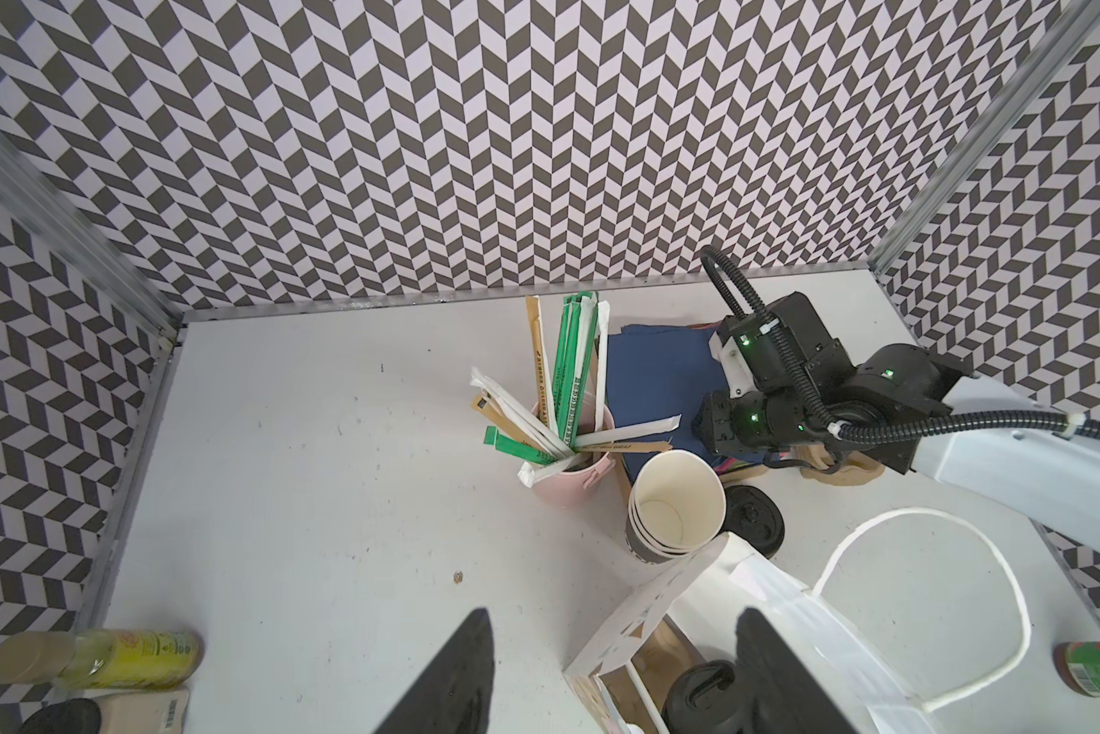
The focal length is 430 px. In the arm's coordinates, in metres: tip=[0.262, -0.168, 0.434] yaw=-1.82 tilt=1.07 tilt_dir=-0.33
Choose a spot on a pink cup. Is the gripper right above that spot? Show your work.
Pink cup: at (569, 489)
Where the gripper would land: (529, 673)
Gap right in the picture ≈ 0.031 m
Gap up in the picture ≈ 0.162 m
Picture right, in the arm's axes = (cos(yaw), sin(yaw)) = (cos(-1.82), sin(-1.82)) = (-0.247, -0.969)
Picture up, in the arm's axes = (-sin(yaw), cos(yaw)) = (0.969, -0.247)
Move = gap right × picture right + gap up × picture up = 0.031 × (-0.247, -0.969) + 0.162 × (0.969, -0.247) = (0.149, -0.070) m
Goal = tip + move = (0.262, -0.168) + (0.149, -0.070) = (0.411, -0.238) m
Length of the move = √(0.149² + (-0.070)²) = 0.165 m
Lined up (within 0.02 m)? 0.165 ≥ 0.02, so no
